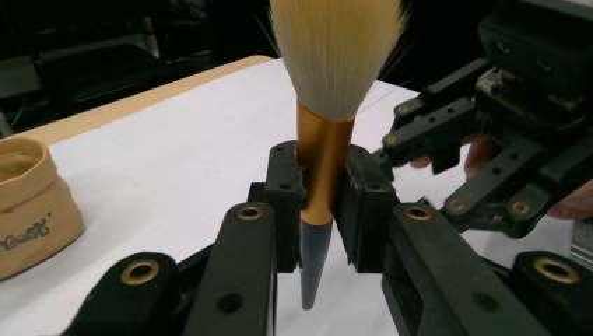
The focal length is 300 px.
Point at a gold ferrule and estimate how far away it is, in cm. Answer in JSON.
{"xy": [323, 136], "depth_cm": 8.5}
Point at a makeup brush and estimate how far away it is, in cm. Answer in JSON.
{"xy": [336, 35], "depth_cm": 6.5}
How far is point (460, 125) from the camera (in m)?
0.166
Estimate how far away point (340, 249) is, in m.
0.255
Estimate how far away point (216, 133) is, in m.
0.389
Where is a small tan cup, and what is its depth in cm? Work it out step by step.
Position in the image: (42, 226)
Opposite edges: (41, 143), (41, 261)
Size in the image = 261 - 143 = 118 px
True size ≈ 9.1 cm
Distance = focal length · true size / size in the image = 300 · 9.1 / 118 = 23.1 cm
